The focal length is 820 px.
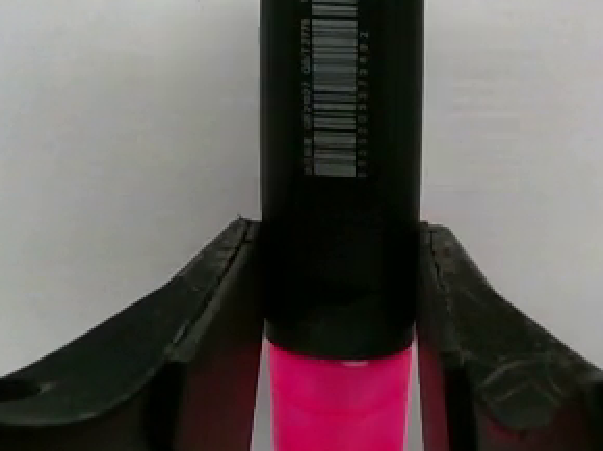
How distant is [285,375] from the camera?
0.085 m

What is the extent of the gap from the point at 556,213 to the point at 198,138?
4.02 inches

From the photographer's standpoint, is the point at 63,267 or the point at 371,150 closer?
the point at 371,150

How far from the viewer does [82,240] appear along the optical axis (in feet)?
0.753

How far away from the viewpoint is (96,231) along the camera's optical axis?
22.9 centimetres

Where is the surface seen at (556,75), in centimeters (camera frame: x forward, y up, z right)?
(21.3, 4.0, 6.9)

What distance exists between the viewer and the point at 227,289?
0.353 feet

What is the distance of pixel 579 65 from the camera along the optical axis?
21.2cm

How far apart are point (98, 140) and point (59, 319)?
54 millimetres

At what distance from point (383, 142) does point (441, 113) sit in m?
0.097

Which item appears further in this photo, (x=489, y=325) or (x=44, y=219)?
(x=44, y=219)

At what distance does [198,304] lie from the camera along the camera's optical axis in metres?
0.102

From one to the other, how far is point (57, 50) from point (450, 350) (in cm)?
15.5

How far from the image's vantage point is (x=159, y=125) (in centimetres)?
21.7

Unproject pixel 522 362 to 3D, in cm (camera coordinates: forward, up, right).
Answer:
(8.1, -1.4, 2.2)

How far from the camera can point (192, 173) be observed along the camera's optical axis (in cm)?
22.2

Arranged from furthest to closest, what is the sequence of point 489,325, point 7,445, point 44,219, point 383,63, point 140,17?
point 44,219, point 140,17, point 383,63, point 489,325, point 7,445

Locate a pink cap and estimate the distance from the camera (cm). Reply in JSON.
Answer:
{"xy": [339, 418], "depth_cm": 4.1}
